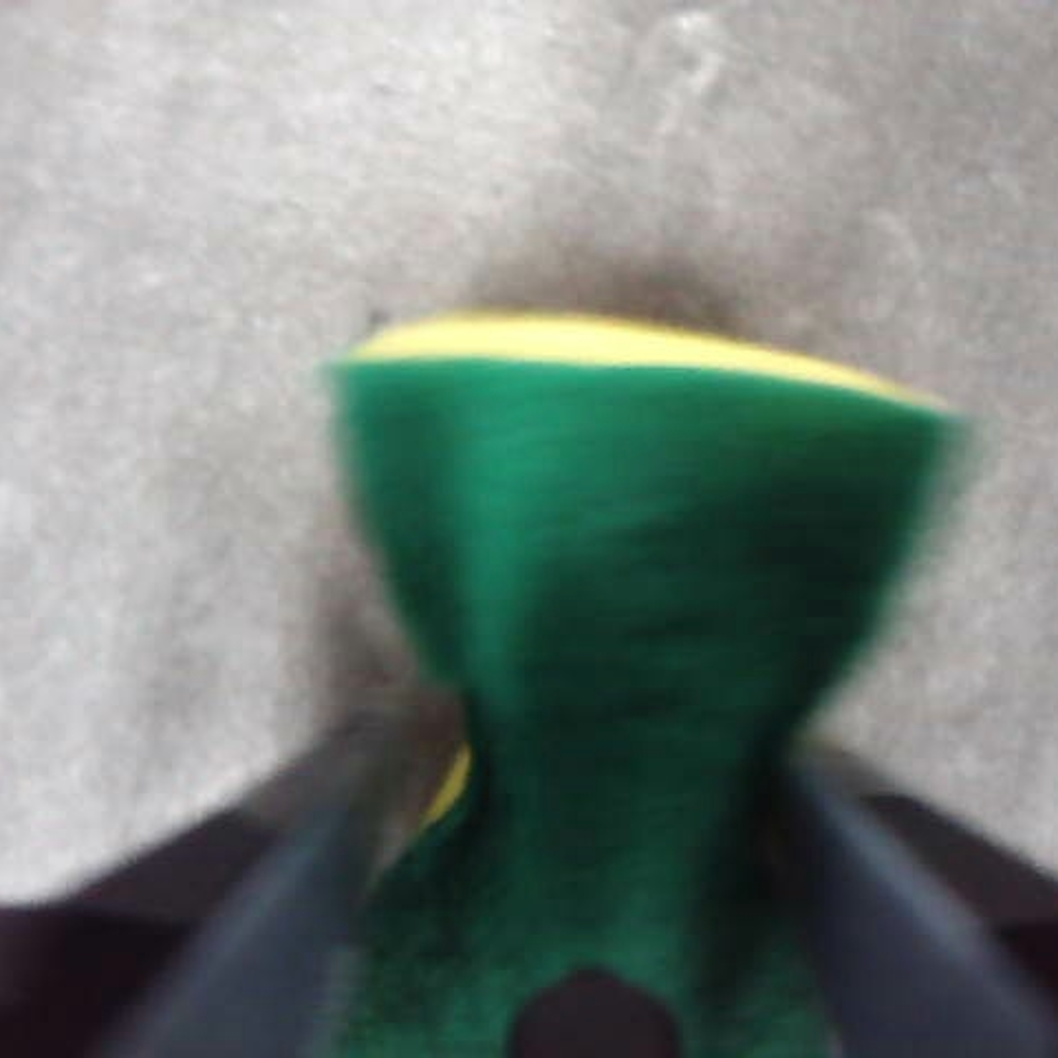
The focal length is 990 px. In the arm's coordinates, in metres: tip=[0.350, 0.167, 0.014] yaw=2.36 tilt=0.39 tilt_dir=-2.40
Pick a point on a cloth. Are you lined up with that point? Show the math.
Cloth: at (638, 664)
Going straight down, the gripper lands at: (575, 713)
Offset right in the image ≈ 0.007 m
Offset up in the image ≈ 0.010 m
Image right, in the arm's axes = (cos(yaw), sin(yaw)) = (cos(2.36), sin(2.36)) = (-0.710, 0.704)
Image up, in the arm's axes = (-sin(yaw), cos(yaw)) = (-0.704, -0.710)
Move = offset right × image right + offset up × image up = 0.007 × (-0.710, 0.704) + 0.010 × (-0.704, -0.710) = (-0.012, -0.002) m
Goal = tip + move = (0.350, 0.167) + (-0.012, -0.002) = (0.338, 0.165) m
Distance to move = √((-0.012)² + (-0.002)²) = 0.012 m
Lined up (within 0.02 m)? 0.012 < 0.02, so yes
